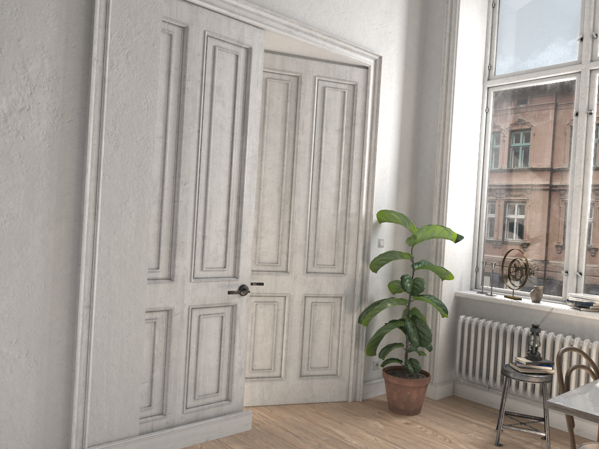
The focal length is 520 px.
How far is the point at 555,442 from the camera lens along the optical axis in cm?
375

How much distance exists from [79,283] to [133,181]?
65cm

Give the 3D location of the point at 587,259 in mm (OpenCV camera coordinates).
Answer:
(2303, 242, 4147)

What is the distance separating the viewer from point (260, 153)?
4097 mm

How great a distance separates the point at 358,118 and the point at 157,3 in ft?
6.13

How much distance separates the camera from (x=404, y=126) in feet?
15.4

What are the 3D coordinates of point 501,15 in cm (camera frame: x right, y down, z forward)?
(186, -197, 478)

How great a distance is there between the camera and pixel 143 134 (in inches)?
121

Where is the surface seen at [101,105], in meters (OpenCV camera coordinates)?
(-1.10, -0.69, 2.89)

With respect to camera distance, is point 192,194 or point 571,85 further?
point 571,85

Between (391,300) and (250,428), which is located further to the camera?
(391,300)

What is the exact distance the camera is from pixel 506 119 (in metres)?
4.70

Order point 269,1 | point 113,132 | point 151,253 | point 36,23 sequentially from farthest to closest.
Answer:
point 269,1 > point 151,253 > point 113,132 > point 36,23

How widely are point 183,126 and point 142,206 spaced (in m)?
0.58

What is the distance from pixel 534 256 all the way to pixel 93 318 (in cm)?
355

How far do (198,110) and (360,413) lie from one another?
2.62 meters

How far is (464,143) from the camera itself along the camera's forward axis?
4681 mm

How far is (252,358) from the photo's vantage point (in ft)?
13.5

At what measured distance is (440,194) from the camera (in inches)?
181

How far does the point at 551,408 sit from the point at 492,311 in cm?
236

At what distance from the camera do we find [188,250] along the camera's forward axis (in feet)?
10.9

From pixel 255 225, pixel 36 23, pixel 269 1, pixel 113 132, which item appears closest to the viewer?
pixel 36 23

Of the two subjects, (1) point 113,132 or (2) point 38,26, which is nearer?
(2) point 38,26
